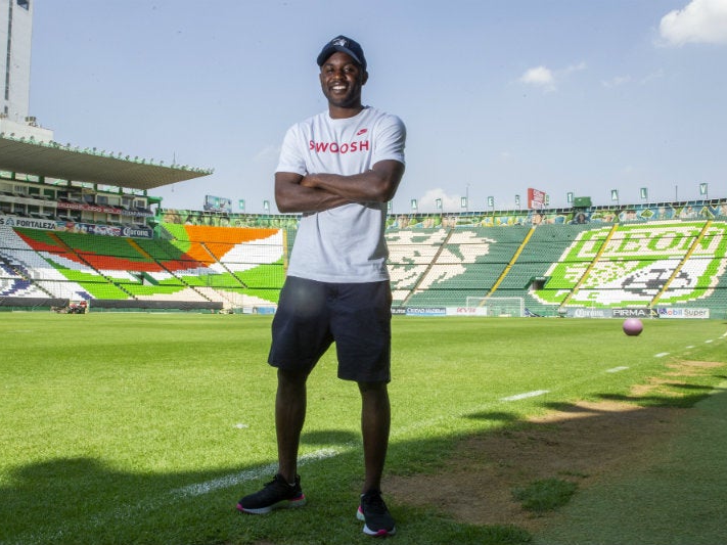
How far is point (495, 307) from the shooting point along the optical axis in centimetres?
5696

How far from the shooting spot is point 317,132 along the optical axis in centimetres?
359

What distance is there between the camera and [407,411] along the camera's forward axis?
6202 millimetres

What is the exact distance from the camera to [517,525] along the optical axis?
3040 mm

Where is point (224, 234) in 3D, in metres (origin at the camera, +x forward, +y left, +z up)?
(73.64, 15.95, 4.34)

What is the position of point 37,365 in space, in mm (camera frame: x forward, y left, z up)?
(9956, 5068, -1446)

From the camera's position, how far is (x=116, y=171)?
59.5 meters

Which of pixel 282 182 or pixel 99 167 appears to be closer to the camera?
pixel 282 182

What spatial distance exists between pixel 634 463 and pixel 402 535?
6.90 ft

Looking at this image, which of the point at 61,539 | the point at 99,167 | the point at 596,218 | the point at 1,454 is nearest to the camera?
the point at 61,539

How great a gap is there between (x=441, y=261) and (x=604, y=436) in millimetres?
63326

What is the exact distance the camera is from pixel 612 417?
6.18 m

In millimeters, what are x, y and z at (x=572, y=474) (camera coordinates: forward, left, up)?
(3984, -1289, -1251)

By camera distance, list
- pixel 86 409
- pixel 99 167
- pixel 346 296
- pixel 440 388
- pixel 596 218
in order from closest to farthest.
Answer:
1. pixel 346 296
2. pixel 86 409
3. pixel 440 388
4. pixel 99 167
5. pixel 596 218

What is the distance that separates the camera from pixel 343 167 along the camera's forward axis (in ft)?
11.5

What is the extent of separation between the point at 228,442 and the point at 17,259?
57454 mm

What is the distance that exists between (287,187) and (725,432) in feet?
14.0

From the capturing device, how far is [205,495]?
342 centimetres

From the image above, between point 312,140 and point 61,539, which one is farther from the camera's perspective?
point 312,140

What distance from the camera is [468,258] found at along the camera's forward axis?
67769 mm

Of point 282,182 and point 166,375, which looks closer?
point 282,182

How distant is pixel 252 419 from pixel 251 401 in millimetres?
1048

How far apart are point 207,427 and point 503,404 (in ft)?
10.1
